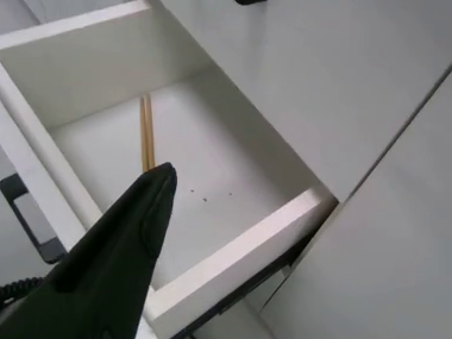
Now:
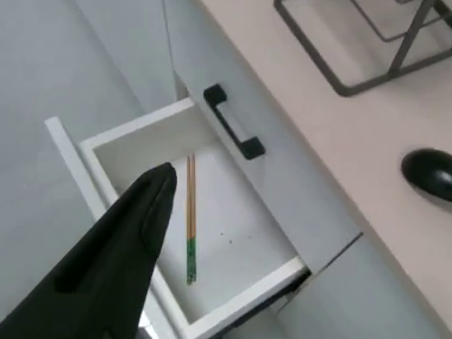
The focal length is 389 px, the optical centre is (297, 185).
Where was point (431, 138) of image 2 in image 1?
out of view
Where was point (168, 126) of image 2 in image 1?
[112, 37]
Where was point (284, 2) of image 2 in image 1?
out of view
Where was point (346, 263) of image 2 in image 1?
[432, 119]
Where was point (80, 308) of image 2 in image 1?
on the gripper
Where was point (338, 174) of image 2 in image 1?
out of view
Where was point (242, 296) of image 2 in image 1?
[234, 245]
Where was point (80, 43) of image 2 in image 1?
out of view
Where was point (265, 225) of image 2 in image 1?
[252, 173]
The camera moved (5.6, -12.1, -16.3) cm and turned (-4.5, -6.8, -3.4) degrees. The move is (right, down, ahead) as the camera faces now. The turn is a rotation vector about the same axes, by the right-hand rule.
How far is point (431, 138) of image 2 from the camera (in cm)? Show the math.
In image 1: out of view, so can't triangulate
Estimated depth ≈ 28.1 cm
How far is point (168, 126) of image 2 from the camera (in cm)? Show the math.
In image 1: (112, 37)
Lens distortion: small
Corrected for the turn = (112, 37) rotated by (4.5, 6.8, 3.4) degrees = (170, -1)
Disparity in y = -1 - 126 = -127 px
Pixels from centre = -1 - 185 = -186 px
Depth = (focal length · move down - pixels from centre · move ahead) / disparity = (389 · (-12.1) - (-186) · (-16.3)) / (-127) = (-4706.9 - 3031.8) / (-127) = -7738.7 / (-127) = 60.9 cm
